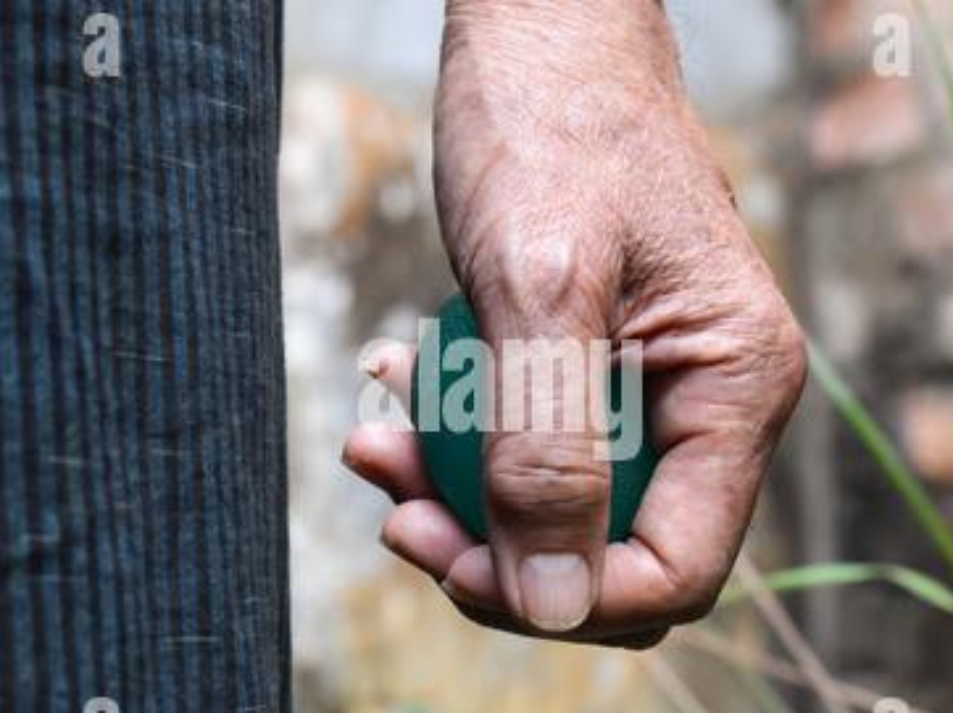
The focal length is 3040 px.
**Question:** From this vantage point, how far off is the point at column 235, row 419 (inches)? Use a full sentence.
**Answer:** The distance between the lens and the point at column 235, row 419 is 20.2 inches.

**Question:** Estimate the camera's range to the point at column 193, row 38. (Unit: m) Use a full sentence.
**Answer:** The z-distance from the camera to the point at column 193, row 38 is 0.510 meters.

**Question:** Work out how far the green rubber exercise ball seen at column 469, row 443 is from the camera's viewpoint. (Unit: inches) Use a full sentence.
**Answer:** The range from the camera to the green rubber exercise ball seen at column 469, row 443 is 22.2 inches.

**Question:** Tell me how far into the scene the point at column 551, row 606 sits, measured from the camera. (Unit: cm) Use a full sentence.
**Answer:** The z-distance from the camera to the point at column 551, row 606 is 54.5 centimeters.

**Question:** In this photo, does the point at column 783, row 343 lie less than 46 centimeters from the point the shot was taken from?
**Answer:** no

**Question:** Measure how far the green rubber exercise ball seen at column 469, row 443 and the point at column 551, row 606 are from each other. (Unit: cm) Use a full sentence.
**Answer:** The straight-line distance between the green rubber exercise ball seen at column 469, row 443 and the point at column 551, row 606 is 3.8 centimeters.

